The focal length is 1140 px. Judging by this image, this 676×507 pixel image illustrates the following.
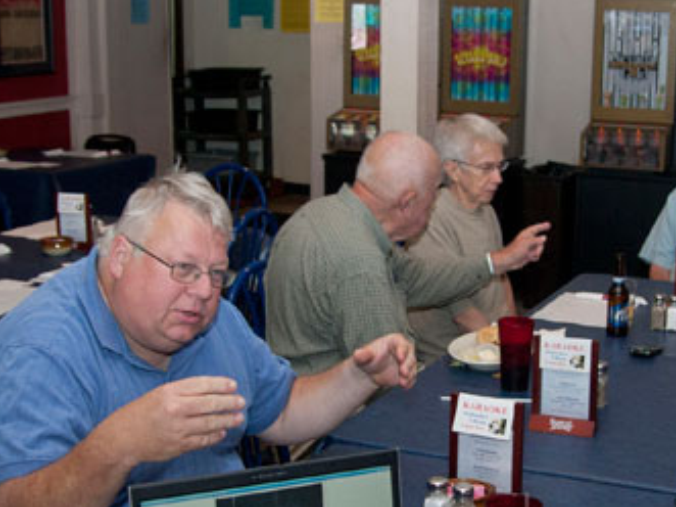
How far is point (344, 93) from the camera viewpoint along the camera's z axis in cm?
763

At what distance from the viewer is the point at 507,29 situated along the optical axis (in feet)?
22.7

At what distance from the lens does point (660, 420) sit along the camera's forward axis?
102 inches

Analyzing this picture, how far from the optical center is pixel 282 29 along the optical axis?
34.7ft

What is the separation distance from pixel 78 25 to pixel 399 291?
6.02 m

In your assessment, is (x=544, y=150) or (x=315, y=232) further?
(x=544, y=150)

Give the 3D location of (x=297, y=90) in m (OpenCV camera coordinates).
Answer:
(-0.36, -1.49, 10.62)

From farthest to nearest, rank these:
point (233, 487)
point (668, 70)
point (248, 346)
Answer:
point (668, 70), point (248, 346), point (233, 487)

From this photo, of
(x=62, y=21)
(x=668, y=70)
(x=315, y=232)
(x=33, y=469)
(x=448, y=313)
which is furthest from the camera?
(x=62, y=21)

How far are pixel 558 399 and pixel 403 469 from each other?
17.7 inches

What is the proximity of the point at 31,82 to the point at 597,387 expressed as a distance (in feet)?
22.2

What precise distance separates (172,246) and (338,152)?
216 inches

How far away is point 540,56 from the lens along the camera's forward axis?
23.9 ft

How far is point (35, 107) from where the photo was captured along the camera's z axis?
8523 mm

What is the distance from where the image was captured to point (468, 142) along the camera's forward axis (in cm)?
397

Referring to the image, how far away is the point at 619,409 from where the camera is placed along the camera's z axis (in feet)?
8.71

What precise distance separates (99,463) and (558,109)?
601cm

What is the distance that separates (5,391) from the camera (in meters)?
1.84

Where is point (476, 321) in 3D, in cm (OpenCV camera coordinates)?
(48, 24, 388)

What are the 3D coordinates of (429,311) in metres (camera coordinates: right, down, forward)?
(0.31, 0.20, 3.85)

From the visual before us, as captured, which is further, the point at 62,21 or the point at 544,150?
the point at 62,21

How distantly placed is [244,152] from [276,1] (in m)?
1.42

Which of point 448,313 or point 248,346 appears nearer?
point 248,346
